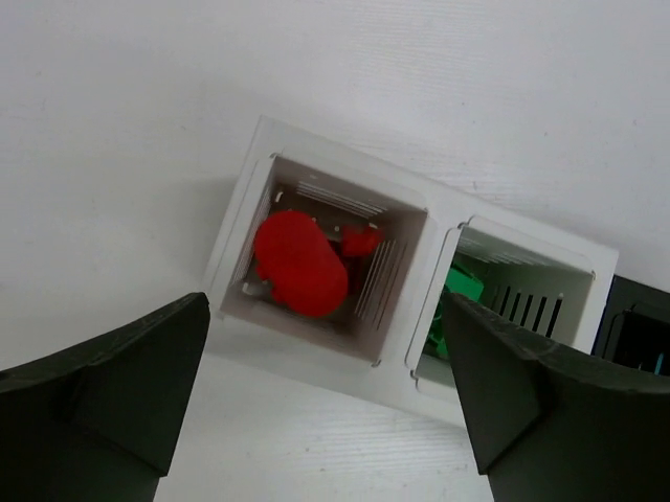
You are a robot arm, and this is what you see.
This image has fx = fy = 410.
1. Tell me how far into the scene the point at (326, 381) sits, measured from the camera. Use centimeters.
18.3
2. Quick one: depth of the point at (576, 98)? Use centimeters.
34.5
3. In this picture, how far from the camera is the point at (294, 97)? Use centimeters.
31.0
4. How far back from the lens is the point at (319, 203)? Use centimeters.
28.5
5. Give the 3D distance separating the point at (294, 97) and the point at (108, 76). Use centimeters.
13.4
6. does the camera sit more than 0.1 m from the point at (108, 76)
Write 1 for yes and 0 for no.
1
